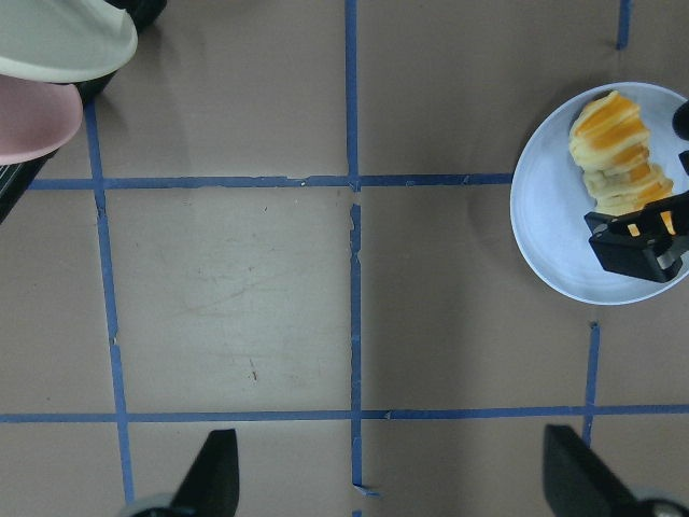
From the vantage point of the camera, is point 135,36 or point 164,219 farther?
point 164,219

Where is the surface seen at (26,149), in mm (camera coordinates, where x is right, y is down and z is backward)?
(-227, -79, -352)

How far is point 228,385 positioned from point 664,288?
43.7cm

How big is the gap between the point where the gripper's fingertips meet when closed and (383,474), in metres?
0.408

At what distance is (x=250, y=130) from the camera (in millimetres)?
462

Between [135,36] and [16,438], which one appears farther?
[16,438]

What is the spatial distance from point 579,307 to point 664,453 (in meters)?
0.194

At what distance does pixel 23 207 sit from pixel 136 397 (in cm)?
21.6

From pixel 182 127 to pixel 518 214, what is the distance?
32.1 cm

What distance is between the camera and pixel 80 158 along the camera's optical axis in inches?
18.31

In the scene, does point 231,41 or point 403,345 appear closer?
point 231,41

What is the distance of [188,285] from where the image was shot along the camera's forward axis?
0.489 m

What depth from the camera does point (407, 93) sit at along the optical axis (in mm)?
457

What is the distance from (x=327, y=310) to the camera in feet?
1.627

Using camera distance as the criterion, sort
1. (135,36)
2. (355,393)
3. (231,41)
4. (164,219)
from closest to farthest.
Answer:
(135,36) → (231,41) → (164,219) → (355,393)

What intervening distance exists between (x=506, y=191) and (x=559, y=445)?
0.373 meters

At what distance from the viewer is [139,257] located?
0.484m

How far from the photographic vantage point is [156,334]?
1.636 ft

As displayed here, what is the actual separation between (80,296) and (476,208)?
39.6 cm

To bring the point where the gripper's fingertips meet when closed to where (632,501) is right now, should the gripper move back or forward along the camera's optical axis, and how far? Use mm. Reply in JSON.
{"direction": "back", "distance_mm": 48}

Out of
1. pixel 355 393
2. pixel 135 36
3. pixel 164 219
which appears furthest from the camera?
pixel 355 393

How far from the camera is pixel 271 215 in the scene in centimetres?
47.7

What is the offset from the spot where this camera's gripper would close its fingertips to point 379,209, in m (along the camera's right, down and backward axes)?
(0.018, -0.106, -0.317)

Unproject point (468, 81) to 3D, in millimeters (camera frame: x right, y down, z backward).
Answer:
(111, -164, -456)

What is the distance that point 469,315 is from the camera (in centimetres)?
49.8

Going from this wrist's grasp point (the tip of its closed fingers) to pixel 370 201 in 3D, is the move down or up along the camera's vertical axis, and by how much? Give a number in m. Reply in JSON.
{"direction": "up", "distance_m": 0.113}

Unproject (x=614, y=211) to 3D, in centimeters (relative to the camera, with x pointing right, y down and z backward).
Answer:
(23.6, -4.3, -44.2)
